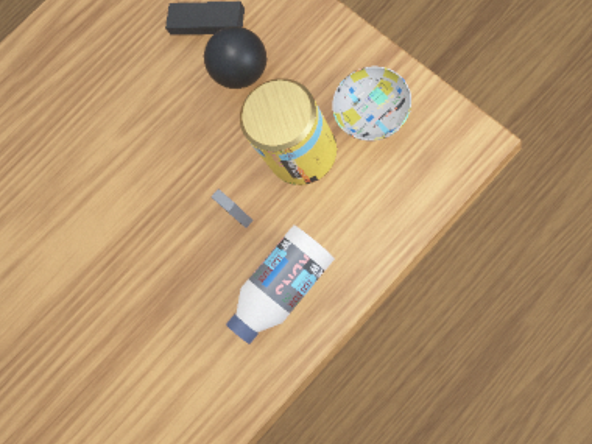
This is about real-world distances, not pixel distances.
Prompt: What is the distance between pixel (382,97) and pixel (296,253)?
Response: 7.8 in

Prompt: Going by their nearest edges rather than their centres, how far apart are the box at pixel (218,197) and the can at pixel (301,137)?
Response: 2.0 in

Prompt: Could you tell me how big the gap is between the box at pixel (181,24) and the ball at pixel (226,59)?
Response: 0.6 in

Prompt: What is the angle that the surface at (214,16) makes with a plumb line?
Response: 90 deg

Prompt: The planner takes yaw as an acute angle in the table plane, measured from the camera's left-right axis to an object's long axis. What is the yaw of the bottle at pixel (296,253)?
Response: 49 deg

